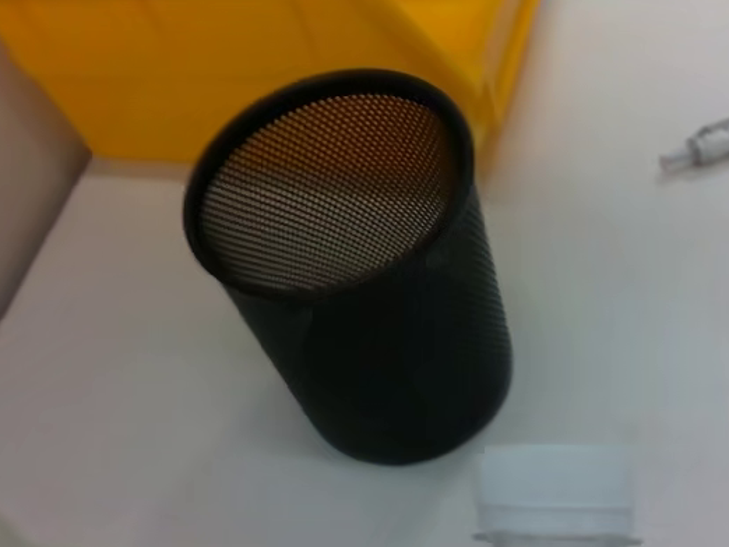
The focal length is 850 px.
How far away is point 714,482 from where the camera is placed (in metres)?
0.258

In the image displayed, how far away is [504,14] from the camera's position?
0.331 m

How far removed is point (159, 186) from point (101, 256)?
0.045 meters

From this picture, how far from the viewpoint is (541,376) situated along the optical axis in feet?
0.966

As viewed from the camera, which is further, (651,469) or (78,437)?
(78,437)

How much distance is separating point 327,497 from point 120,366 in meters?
0.112

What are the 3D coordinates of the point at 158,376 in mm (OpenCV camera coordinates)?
(-83, 41, 338)

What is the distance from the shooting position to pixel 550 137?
35.9cm

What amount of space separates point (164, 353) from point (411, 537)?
132 millimetres

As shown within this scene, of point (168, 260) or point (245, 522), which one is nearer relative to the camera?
point (245, 522)

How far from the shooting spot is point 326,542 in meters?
0.278

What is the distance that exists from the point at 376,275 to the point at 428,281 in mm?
19

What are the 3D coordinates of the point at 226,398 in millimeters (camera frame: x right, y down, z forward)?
(-53, 48, 323)

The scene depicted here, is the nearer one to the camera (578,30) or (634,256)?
(634,256)

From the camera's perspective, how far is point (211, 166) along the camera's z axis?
24.9cm

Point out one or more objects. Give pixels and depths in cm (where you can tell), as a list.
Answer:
- silver pen [728, 137]: 32.5 cm
- pen holder [351, 261]

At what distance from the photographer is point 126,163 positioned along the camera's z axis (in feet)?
1.386

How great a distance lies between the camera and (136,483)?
1.018ft
